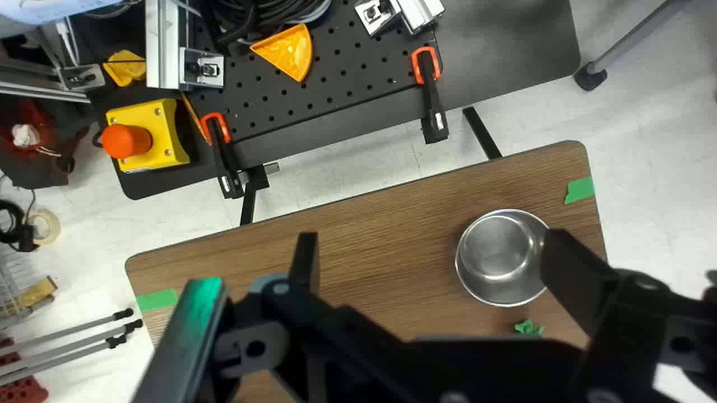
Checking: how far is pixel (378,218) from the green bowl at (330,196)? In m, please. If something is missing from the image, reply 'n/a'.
n/a

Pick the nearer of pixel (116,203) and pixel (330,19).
Pixel (330,19).

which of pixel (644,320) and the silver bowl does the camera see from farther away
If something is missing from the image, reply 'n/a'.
The silver bowl.

